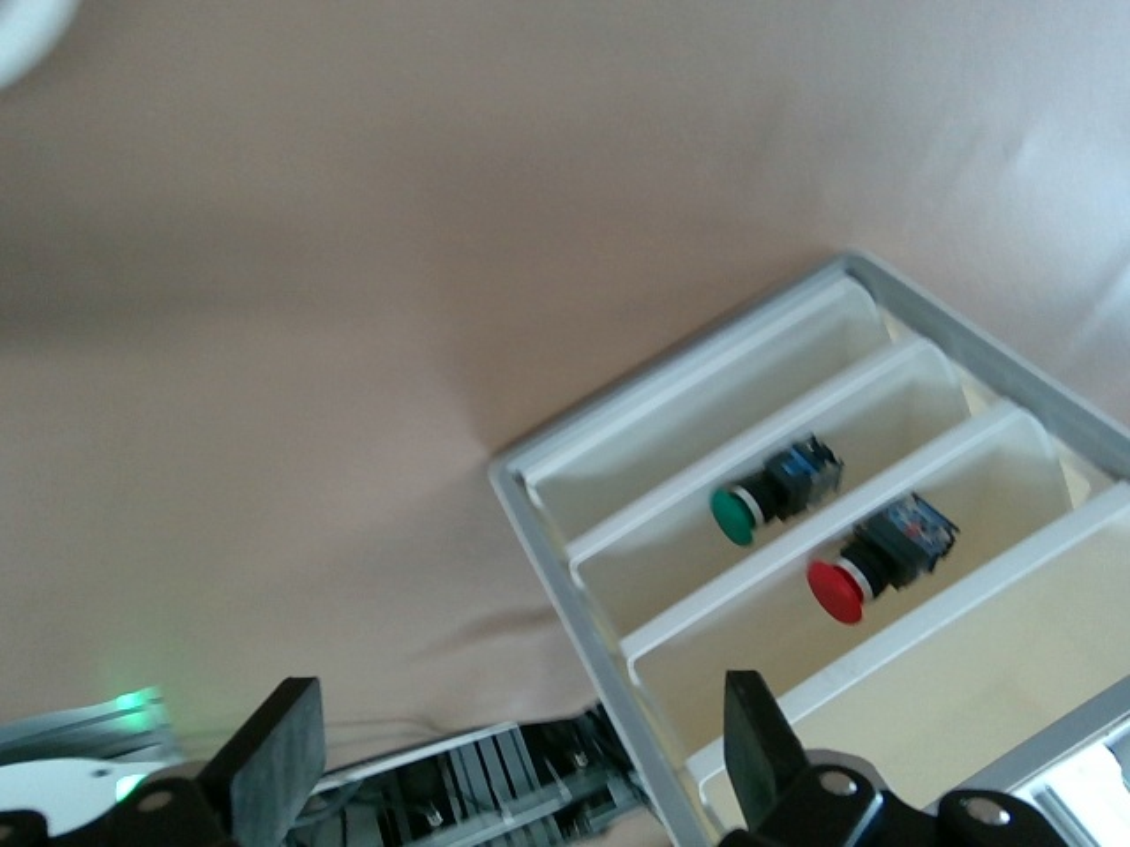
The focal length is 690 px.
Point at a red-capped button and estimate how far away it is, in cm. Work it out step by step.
Position in the image: (834, 586)
Opposite edges: (814, 561), (858, 620)
Size in the image = sqrt((858 - 814)^2 + (620 - 561)^2) = 74 px
True size: about 4.0 cm
Depth = focal length * true size / size in the image = 690 * 4.0 / 74 = 37.3 cm
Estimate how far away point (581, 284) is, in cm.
38.4
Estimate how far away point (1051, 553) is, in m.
0.31
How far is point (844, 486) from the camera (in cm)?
44.0
